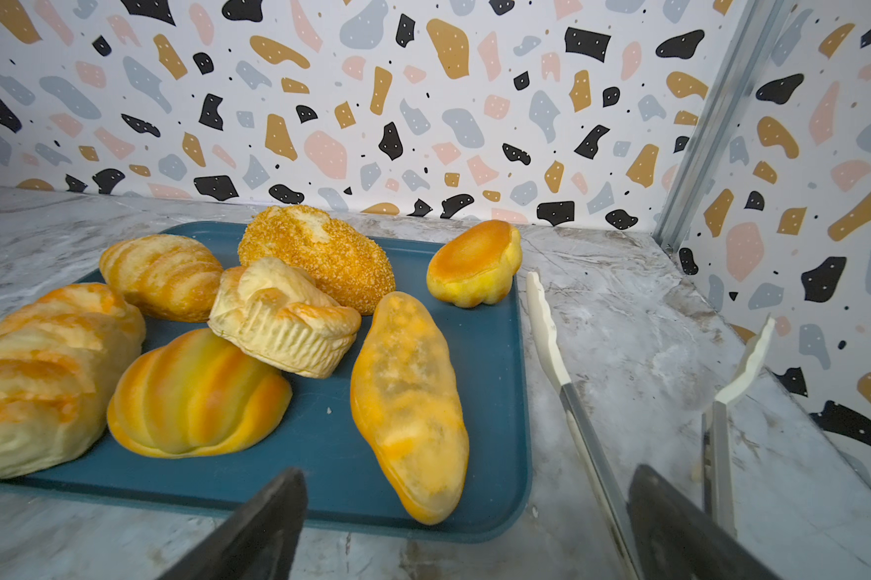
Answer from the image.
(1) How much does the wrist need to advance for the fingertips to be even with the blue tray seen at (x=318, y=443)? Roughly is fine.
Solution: 8 cm
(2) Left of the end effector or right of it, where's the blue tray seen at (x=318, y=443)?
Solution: left
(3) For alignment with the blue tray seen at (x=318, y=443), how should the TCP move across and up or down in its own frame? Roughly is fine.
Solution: 9 cm to the left, 8 cm down
